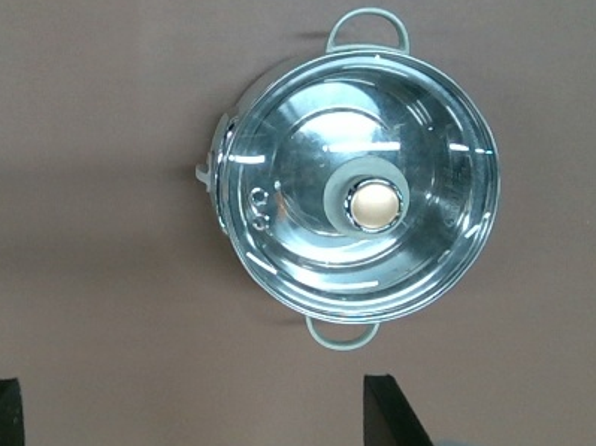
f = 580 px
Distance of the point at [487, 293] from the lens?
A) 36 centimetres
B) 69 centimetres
B) 69 centimetres
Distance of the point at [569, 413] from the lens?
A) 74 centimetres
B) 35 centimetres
A) 74 centimetres
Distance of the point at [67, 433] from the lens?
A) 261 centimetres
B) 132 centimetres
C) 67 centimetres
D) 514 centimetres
C) 67 centimetres
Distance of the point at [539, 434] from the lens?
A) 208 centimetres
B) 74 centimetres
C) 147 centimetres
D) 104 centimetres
B) 74 centimetres
